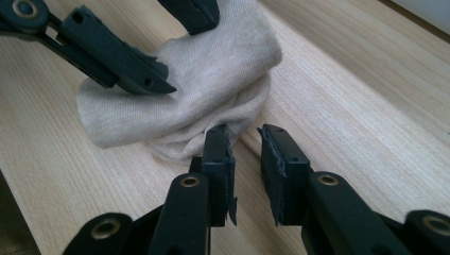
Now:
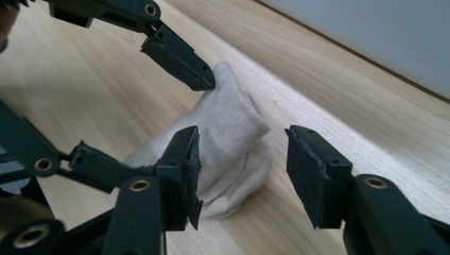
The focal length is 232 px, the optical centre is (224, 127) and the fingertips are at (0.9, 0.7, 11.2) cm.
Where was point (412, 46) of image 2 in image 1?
out of view
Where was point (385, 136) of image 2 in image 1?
[394, 87]
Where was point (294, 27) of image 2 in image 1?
out of view
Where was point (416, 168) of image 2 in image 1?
[426, 123]
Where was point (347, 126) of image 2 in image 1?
[352, 75]
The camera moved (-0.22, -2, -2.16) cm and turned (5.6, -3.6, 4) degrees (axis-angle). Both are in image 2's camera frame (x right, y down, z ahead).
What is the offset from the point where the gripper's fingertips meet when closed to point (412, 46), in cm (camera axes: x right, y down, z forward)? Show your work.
Match in image 1: out of view, so can't triangulate
Estimated depth ≈ 11.8 cm
Right of the camera ≈ 9.7 cm
Down from the camera ≈ -4.2 cm
From the fingertips = (right, down, depth) - fingertips = (9.7, -4.2, 11.8) - (0.9, 0.7, 11.2) = (8.8, -4.9, 0.6) cm
If I closed now, would that point be between the fingertips? no
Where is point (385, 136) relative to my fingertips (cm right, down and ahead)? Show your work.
Match in image 1: (394, 87)
Lens distortion: small
Without the rotation = (394, 87) rotated by (-5.6, 3.6, -4) degrees = (412, 96)
Disparity in y = 96 - 136 = -40 px
Pixels from centre = 96 - 127 = -31 px
Depth = (focal length · move down - pixels from centre · move ahead) / disparity = (232 · (-2) - (-31) · (-2.16)) / (-40) = (-464 - 66.96) / (-40) = -530.96 / (-40) = 13.3 cm
Right of the camera ≈ 9.4 cm
Down from the camera ≈ 0.5 cm
From the fingertips = (right, down, depth) - fingertips = (9.4, 0.5, 13.3) - (0.9, 0.7, 11.2) = (8.5, -0.2, 2.1) cm
If I closed now, would that point be between the fingertips? no
